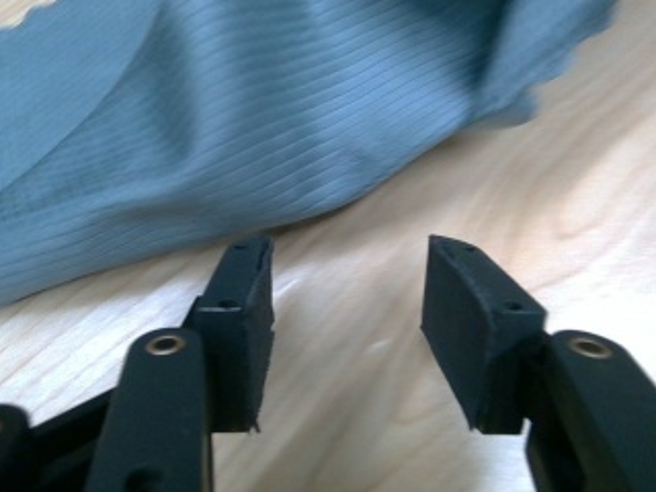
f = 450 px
**If I'm looking through this camera, how far away is the point at 109,238?
(a) 0.065 m
(b) 0.096 m**
(b)

**Under 0.15 m from the camera, the point at 505,415?
(a) Yes
(b) No**
(a)

**What's the camera depth reading for the point at 613,201?
(a) 0.440 m
(b) 0.237 m
(c) 0.127 m
(d) 0.820 m**
(c)

